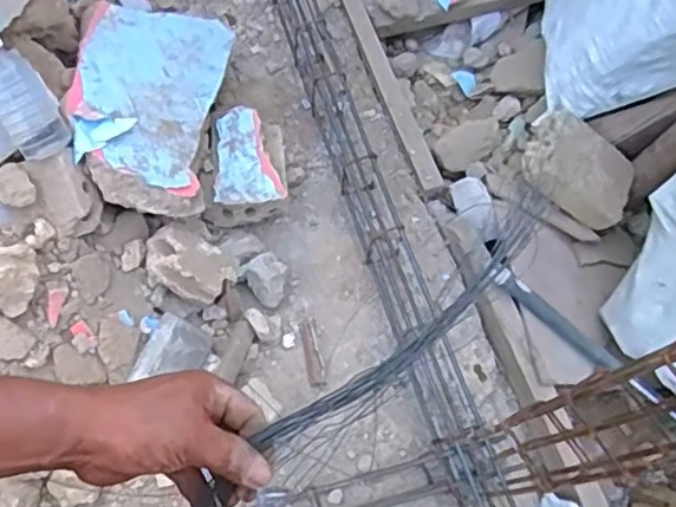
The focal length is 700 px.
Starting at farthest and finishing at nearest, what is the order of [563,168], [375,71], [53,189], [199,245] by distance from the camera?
[375,71] > [563,168] > [199,245] > [53,189]

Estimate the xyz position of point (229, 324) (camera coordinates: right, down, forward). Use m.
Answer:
(-0.215, 0.141, 1.383)

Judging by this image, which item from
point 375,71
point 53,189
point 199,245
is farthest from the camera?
point 375,71

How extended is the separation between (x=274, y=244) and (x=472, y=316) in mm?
434

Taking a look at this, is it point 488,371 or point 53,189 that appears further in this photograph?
point 488,371

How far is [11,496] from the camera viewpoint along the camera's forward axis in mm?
1167

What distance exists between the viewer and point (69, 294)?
48.51 inches

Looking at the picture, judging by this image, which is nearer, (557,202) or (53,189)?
(53,189)

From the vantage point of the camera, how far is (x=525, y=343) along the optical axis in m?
1.426

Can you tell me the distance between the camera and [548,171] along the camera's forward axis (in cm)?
149.5

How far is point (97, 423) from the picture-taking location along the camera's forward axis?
16.73 inches

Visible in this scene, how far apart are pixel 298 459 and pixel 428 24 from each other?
116.3cm

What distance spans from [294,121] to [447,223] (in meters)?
0.422

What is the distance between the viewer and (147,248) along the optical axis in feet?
4.400

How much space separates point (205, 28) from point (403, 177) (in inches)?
21.74

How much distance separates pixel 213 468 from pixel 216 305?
37.44 inches

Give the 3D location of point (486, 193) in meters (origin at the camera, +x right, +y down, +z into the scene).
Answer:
(0.323, -0.133, 1.578)

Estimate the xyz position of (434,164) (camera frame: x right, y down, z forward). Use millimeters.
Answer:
(213, -199, 1592)

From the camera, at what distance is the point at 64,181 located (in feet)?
3.962

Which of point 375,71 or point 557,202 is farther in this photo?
point 375,71

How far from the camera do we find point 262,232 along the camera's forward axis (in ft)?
4.902

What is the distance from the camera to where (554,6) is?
159.8 centimetres

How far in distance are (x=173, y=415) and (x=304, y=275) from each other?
3.423 ft
